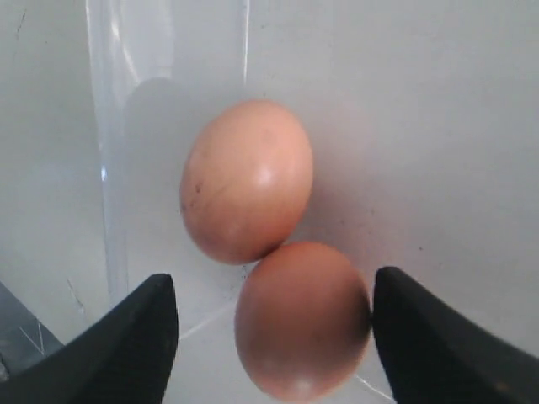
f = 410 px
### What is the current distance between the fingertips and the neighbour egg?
3.6 cm

